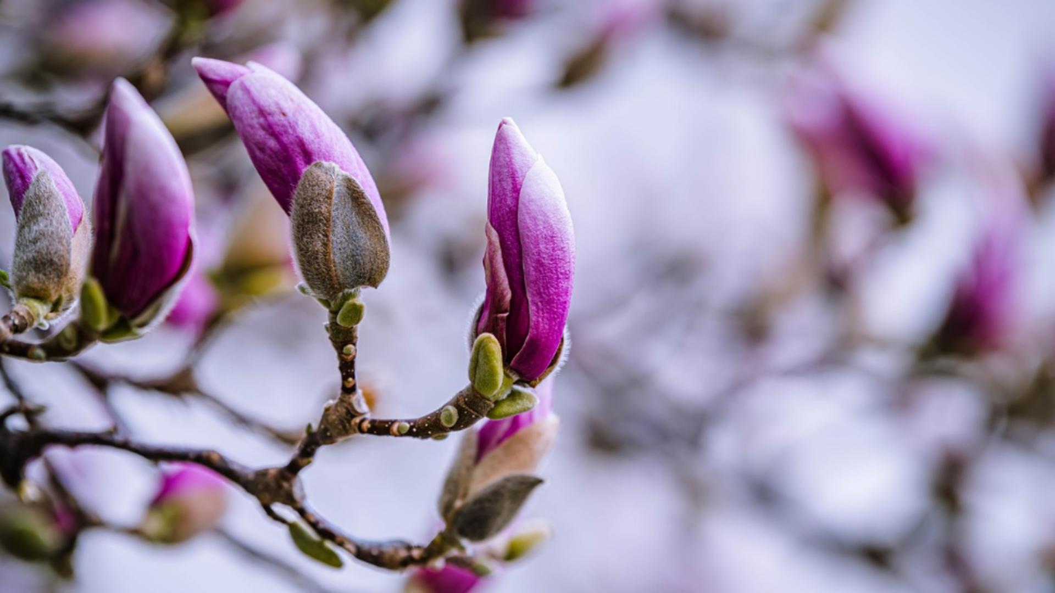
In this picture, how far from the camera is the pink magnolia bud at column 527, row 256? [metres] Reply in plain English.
The pink magnolia bud at column 527, row 256 lies at roughly 0.285 meters from the camera.
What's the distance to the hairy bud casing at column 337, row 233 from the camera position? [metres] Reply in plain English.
From the lens, the hairy bud casing at column 337, row 233 is about 0.282 meters away.
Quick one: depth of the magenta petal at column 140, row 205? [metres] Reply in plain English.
From where the picture was taken, the magenta petal at column 140, row 205 is about 0.263 meters away.
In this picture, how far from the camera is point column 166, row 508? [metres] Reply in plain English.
From where the picture was taken, point column 166, row 508 is about 0.407 meters away.
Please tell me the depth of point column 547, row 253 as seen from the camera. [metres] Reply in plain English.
The distance between the lens and point column 547, row 253 is 0.285 meters.
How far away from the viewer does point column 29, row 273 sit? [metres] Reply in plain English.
Point column 29, row 273 sits 0.281 meters from the camera.
